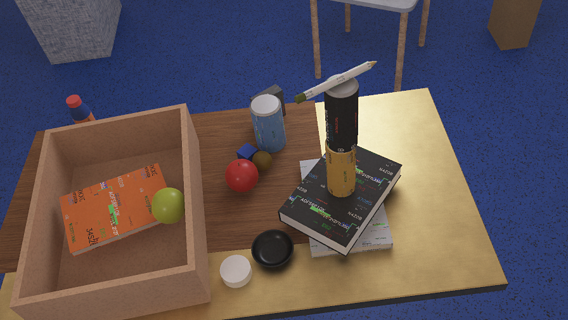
Operator: Say whether the ball at [262, 160] is located less than 60 centimetres from the camera that shot this. Return a boolean.
Robot: False
Operator: How far does the marker at [333, 82] lie from the point of view of this shot (cm)? Leave out the unit.
Robot: 74.3
Operator: how far the can at [268, 123] from point [481, 130]
Give it in cm. Leave out the unit.
Robot: 131.6
Operator: From the camera, how far is the bowl at [272, 248] (cm)? Leave out the unit.
Robot: 94.9
